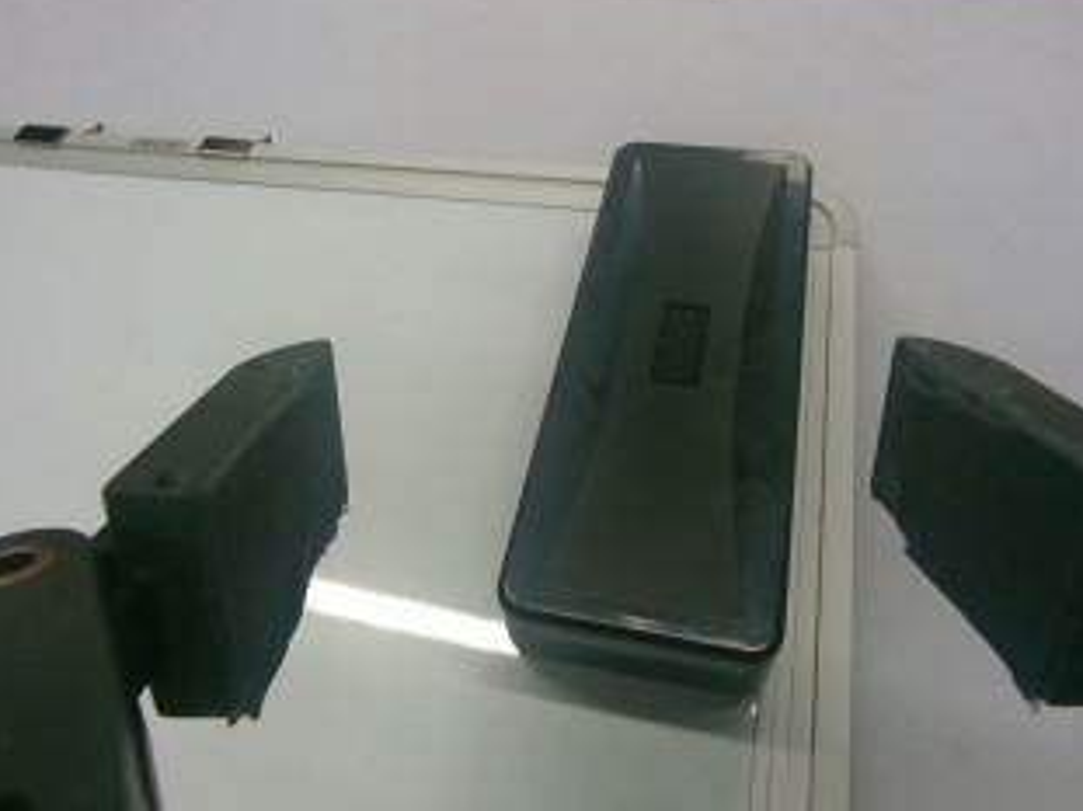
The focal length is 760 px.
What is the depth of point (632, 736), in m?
0.147
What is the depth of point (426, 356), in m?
0.202
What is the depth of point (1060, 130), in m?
0.237
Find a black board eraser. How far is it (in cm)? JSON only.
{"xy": [652, 530], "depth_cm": 13.8}
